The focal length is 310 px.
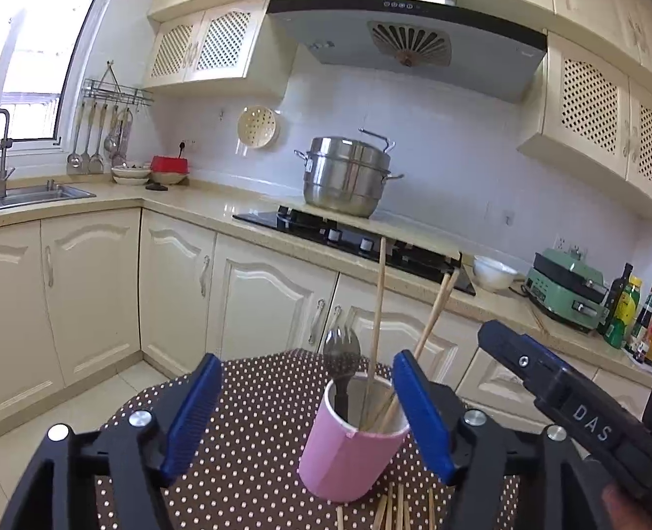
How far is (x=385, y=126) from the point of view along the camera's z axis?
3.939ft

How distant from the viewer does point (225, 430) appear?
283mm

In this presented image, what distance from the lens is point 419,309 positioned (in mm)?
720

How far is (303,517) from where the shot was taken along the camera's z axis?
0.668 ft

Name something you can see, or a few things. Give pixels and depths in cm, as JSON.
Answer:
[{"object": "brown polka-dot table", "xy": [229, 482], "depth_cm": 22.1}, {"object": "dark metal spork", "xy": [342, 359], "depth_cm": 25.5}, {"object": "pink cup", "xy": [350, 447], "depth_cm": 20.2}]

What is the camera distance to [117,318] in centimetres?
103.8

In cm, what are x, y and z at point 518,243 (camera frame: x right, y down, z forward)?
(80.2, -9.9, 108.6)

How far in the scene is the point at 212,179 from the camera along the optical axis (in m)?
1.563

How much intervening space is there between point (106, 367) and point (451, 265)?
1437mm

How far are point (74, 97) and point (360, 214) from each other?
148.1 centimetres

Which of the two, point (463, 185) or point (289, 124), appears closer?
point (463, 185)

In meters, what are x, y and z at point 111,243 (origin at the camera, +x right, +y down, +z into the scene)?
(-0.784, -0.090, 0.914)

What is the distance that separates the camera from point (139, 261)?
1.074m

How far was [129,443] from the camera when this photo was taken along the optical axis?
5.5cm

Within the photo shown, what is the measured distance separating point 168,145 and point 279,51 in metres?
0.929

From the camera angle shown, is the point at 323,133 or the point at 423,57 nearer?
the point at 423,57

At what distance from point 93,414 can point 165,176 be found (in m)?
1.213

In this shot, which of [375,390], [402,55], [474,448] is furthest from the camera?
[402,55]
